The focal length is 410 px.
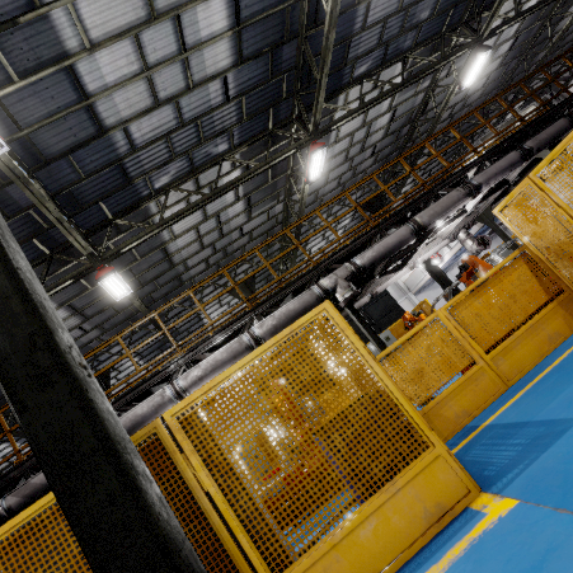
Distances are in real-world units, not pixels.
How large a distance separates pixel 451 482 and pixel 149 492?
8.83 ft

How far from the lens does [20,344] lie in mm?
2655

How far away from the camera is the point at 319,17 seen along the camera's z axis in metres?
10.9

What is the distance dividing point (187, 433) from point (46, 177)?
27.2ft

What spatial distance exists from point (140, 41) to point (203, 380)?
23.3ft

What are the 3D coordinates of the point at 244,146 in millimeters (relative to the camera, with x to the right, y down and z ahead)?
(-1344, -4359, 12907)

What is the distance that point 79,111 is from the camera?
8611 mm

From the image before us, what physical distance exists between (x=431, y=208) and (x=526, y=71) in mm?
17284

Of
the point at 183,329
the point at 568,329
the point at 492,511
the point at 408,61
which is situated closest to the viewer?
the point at 492,511

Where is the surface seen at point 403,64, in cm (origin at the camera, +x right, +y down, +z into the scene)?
(401, -764, 1446)

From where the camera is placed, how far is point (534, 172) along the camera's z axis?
6084mm

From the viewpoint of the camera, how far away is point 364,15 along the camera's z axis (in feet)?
39.1

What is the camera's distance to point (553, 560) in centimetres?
232

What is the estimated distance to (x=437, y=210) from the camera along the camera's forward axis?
10.6 meters

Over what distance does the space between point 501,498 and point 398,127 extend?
1890 centimetres

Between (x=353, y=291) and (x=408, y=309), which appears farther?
(x=408, y=309)

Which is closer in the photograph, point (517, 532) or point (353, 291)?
point (517, 532)

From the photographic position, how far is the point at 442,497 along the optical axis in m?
3.64

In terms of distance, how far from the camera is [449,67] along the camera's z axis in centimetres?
1789

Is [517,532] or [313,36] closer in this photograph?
[517,532]

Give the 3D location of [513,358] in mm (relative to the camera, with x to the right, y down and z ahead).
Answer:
(3416, 1108, 6204)

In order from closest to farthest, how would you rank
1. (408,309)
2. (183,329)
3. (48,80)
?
1. (48,80)
2. (183,329)
3. (408,309)

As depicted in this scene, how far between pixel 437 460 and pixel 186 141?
10.3 meters
